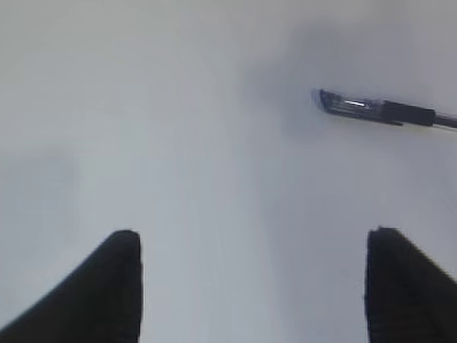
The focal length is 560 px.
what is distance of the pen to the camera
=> It's 0.334 m away.
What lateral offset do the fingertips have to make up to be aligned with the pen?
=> 0.115 m to the right, more or less.
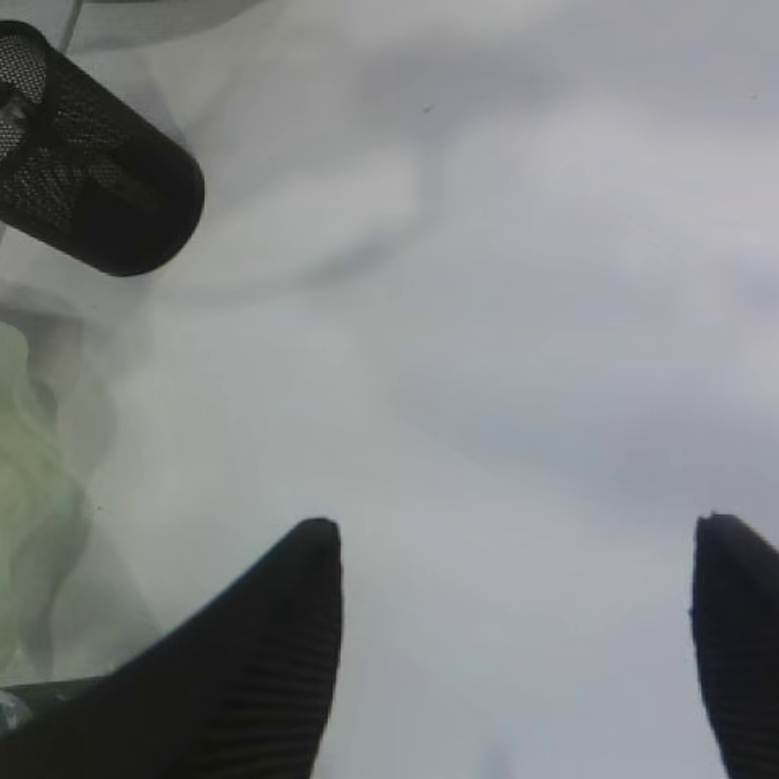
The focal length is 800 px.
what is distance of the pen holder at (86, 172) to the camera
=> It's 0.371 m away.
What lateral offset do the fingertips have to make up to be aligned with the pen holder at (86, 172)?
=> 0.195 m to the left, more or less.
